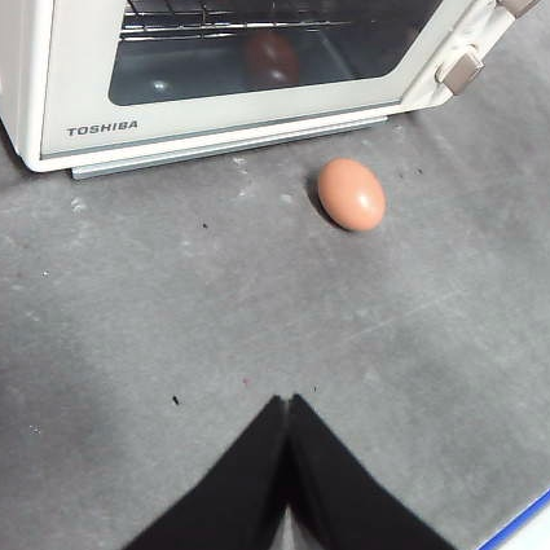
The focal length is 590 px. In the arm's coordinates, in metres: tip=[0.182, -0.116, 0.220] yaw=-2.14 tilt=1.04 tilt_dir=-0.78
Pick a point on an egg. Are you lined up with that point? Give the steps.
Egg: pixel (351, 194)
Spot straight below the gripper: below the image
Offset right in the image ≈ 0.107 m
Offset up in the image ≈ 0.252 m
Image right, in the arm's axes = (cos(yaw), sin(yaw)) = (cos(-2.14), sin(-2.14)) = (-0.539, -0.842)
Image up, in the arm's axes = (-sin(yaw), cos(yaw)) = (0.842, -0.539)
Move = offset right · image right + offset up · image up = 0.107 · (-0.539, -0.842) + 0.252 · (0.842, -0.539) = (0.155, -0.226) m
Target = tip + move = (0.182, -0.116) + (0.155, -0.226) = (0.337, -0.342) m
Distance to move = √(0.155² + (-0.226)²) = 0.274 m
Lined up (within 0.02 m)? 0.274 ≥ 0.02, so no
